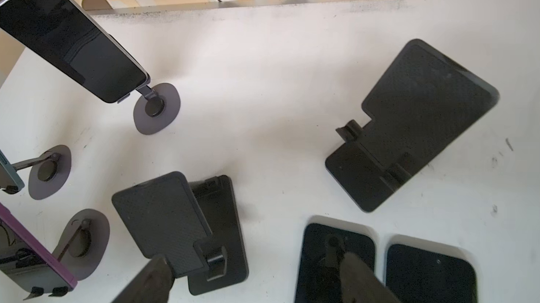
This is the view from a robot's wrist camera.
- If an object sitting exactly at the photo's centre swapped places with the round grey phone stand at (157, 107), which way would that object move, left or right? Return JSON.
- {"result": "left"}
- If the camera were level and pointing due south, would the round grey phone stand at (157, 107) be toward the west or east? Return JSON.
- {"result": "east"}
